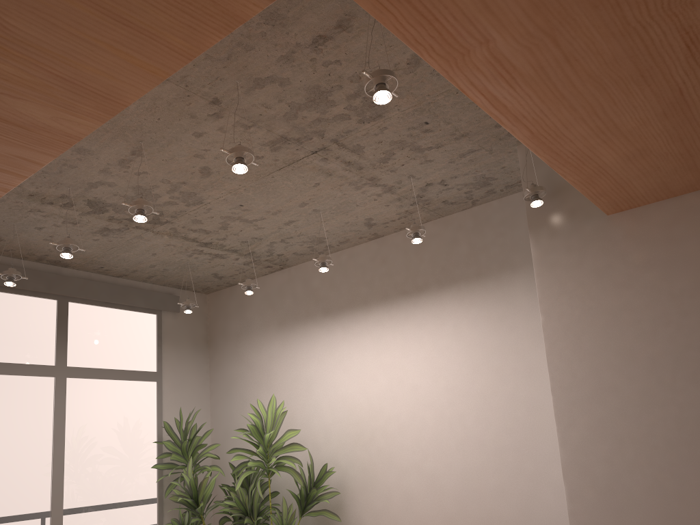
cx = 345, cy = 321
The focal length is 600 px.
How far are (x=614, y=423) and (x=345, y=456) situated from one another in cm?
256

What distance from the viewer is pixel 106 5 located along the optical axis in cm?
134

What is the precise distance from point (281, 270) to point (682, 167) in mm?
3900

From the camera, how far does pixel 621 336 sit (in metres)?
3.26

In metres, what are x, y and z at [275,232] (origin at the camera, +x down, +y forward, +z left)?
(-0.73, 4.97, 0.58)

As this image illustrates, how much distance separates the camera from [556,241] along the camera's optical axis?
355cm

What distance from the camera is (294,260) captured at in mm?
5756

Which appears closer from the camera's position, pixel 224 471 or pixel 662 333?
pixel 662 333

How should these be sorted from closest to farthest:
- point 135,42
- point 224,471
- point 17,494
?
point 135,42 → point 17,494 → point 224,471

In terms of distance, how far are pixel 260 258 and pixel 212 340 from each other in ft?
4.63

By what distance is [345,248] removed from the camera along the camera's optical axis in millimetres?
5503

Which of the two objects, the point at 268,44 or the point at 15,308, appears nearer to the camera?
the point at 268,44

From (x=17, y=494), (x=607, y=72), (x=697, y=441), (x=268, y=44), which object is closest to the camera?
(x=607, y=72)

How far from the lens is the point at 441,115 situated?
336 cm

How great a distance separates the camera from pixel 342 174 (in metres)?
4.01

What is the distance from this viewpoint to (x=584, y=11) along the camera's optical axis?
5.64 ft

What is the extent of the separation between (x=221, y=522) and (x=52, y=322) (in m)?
2.42

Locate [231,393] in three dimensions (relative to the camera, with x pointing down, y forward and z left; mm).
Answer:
(753, 6285, 1190)

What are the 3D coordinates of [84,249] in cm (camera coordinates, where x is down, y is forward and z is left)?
(-46, 391, 169)

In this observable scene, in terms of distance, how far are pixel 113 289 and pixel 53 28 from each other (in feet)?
15.3

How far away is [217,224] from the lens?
4722 mm

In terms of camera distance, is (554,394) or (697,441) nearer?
(697,441)

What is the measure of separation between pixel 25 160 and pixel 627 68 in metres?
2.02
